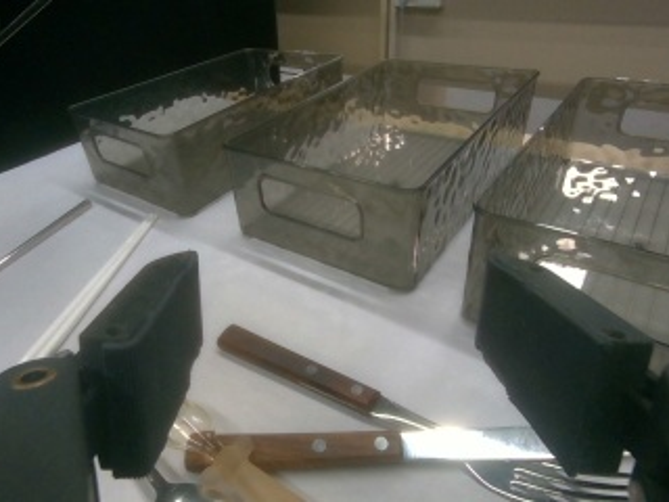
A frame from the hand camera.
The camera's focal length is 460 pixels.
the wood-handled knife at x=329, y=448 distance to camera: 20 centimetres
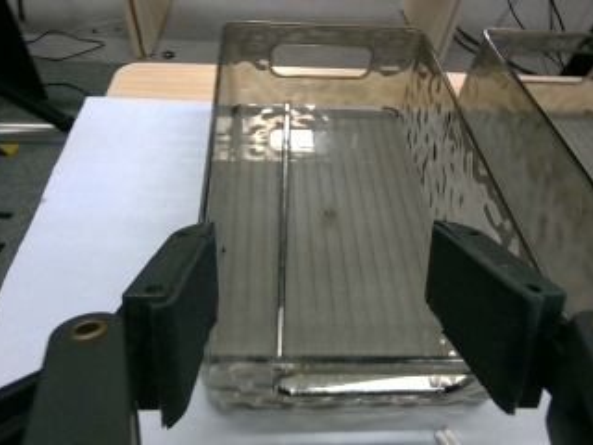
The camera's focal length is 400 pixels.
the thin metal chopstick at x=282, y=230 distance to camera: 27 centimetres
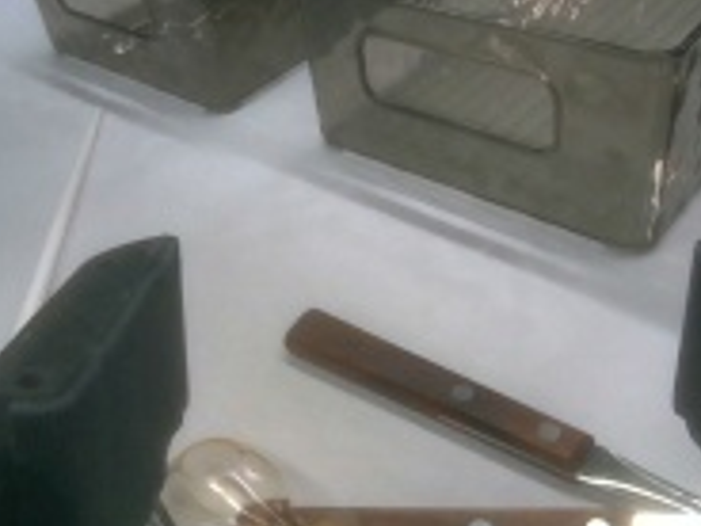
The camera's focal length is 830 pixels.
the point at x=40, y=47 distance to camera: 47 centimetres
